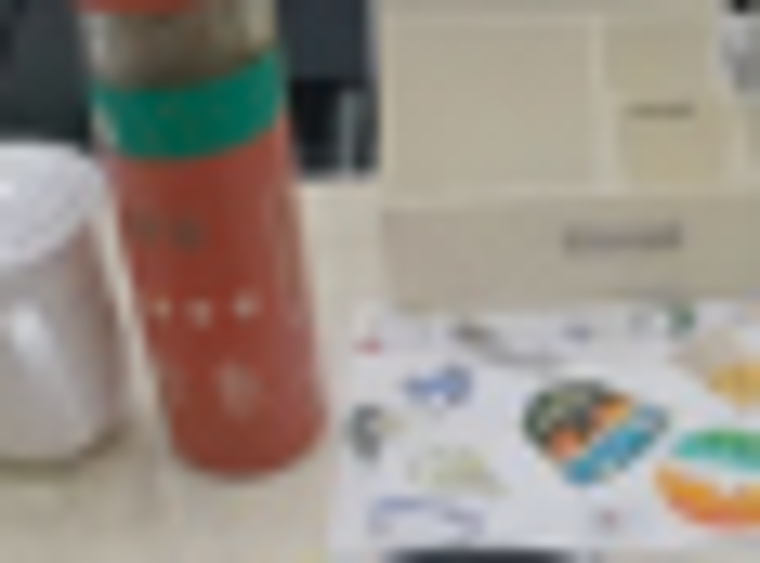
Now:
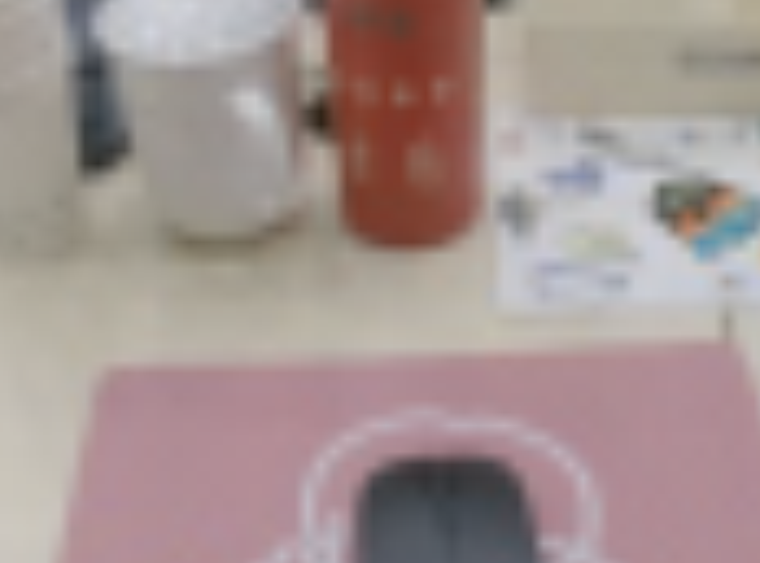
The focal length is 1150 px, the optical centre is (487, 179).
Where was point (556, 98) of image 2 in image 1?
[425, 289]
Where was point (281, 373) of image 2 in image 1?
out of view
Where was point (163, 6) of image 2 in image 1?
out of view
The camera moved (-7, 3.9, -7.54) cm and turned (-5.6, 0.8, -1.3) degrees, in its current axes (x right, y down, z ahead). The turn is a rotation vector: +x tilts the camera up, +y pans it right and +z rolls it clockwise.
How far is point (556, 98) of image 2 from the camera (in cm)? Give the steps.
Match in image 1: (425, 289)
Lens distortion: small
With the camera's turn undone = (425, 289) rotated by (5.6, -0.8, 1.3) degrees = (408, 175)
Shift in x = 408 - 556 = -148 px
Pixels from centre = 408 - 487 = -79 px
Depth = (focal length * move right - pixels from centre * move ahead) / shift = (1150 * (-7) - (-79) * (-7.54)) / (-148) = (-8050 - 595.66) / (-148) = -8645.66 / (-148) = 58.4 cm
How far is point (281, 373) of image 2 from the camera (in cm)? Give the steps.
Match in image 1: out of view, so can't triangulate
Depth by eye ≈ 44.8 cm
